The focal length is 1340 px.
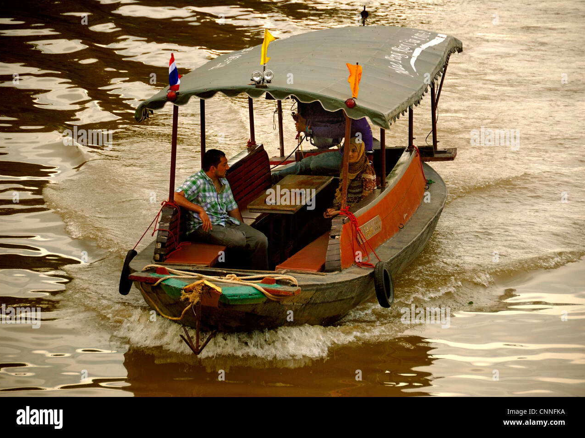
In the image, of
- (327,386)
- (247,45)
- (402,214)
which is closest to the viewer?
(327,386)

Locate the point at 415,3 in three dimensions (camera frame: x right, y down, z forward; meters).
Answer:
(3.75, -6.55, 40.82)

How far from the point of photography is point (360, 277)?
1167 cm

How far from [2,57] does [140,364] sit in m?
19.1

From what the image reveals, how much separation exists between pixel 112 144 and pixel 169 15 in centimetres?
1424

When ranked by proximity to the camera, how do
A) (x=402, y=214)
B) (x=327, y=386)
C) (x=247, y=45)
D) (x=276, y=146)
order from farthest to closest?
(x=247, y=45)
(x=276, y=146)
(x=402, y=214)
(x=327, y=386)

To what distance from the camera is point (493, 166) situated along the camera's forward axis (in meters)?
21.9

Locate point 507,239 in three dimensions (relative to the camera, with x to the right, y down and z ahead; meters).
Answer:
(2.67, 0.26, 16.64)

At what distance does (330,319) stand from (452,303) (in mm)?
2123

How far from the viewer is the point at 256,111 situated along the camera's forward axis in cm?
2681

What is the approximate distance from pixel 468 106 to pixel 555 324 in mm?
14907

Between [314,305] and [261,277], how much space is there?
64 cm

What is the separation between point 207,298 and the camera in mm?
10405

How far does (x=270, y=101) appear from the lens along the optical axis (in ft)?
92.7

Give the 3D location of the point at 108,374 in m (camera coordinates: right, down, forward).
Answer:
(-1.54, 1.30, 11.21)

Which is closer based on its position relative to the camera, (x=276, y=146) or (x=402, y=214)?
(x=402, y=214)

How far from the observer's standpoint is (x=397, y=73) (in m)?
13.4

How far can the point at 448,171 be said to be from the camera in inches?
852

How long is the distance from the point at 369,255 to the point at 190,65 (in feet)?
61.8

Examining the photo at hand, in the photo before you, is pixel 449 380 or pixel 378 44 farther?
pixel 378 44

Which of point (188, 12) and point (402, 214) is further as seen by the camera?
point (188, 12)

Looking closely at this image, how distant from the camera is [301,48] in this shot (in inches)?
561

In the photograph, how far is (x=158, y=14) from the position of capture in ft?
121
